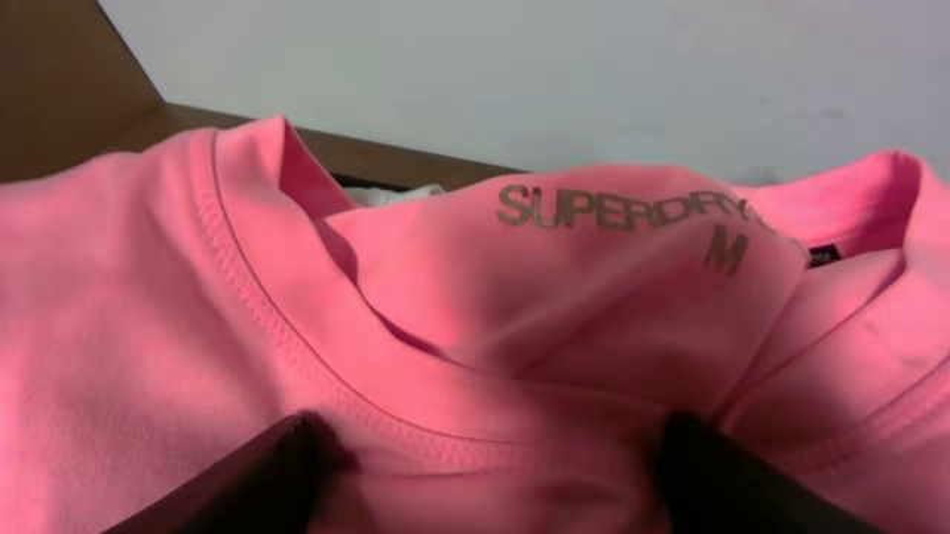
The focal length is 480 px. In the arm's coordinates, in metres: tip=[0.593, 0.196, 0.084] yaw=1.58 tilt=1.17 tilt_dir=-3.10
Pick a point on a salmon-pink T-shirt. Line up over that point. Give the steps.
Salmon-pink T-shirt: at (149, 327)
Spot straight below the gripper: (474, 438)
Offset right in the picture: about -0.067 m
Offset up in the picture: about 0.019 m
Picture right, in the arm's axes = (cos(yaw), sin(yaw)) = (cos(1.58), sin(1.58)) = (-0.009, 1.000)
Picture up, in the arm's axes = (-sin(yaw), cos(yaw)) = (-1.000, -0.009)
Move = offset right * picture right + offset up * picture up = -0.067 * (-0.009, 1.000) + 0.019 * (-1.000, -0.009) = (-0.018, -0.067) m
New position = tip + move = (0.593, 0.196) + (-0.018, -0.067) = (0.575, 0.129) m
Length of the move = sqrt((-0.018)^2 + (-0.067)^2) = 0.069 m
Lined up before moving (within 0.02 m)? 0.069 >= 0.02, so no
